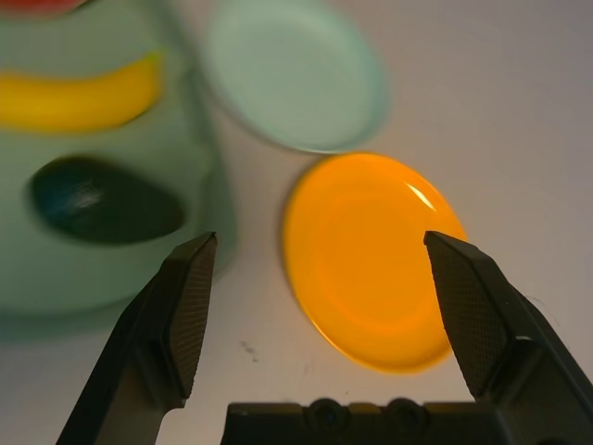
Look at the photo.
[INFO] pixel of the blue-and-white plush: Not in the image
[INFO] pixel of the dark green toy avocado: (x=103, y=198)
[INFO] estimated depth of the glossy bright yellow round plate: 31.9 centimeters
